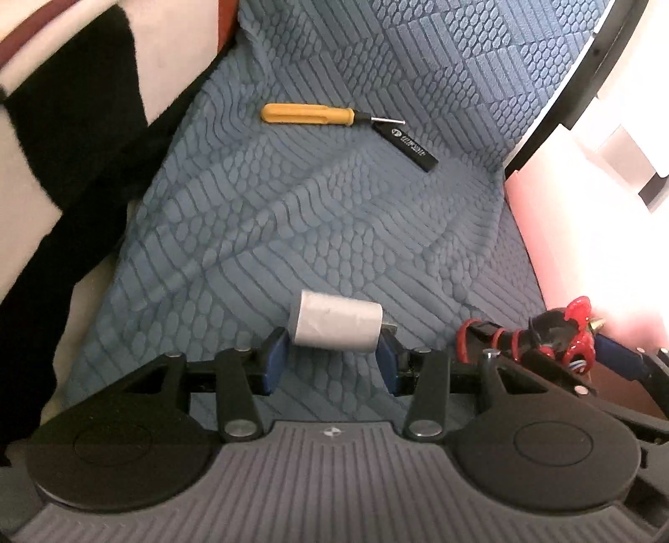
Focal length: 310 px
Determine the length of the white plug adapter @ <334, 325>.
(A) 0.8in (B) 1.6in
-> B
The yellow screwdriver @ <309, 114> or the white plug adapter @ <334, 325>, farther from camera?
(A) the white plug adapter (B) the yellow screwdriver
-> B
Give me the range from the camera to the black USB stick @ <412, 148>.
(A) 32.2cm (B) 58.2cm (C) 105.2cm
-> A
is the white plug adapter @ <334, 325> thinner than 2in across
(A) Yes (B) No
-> A
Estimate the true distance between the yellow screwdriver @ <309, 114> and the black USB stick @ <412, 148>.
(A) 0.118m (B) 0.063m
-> A
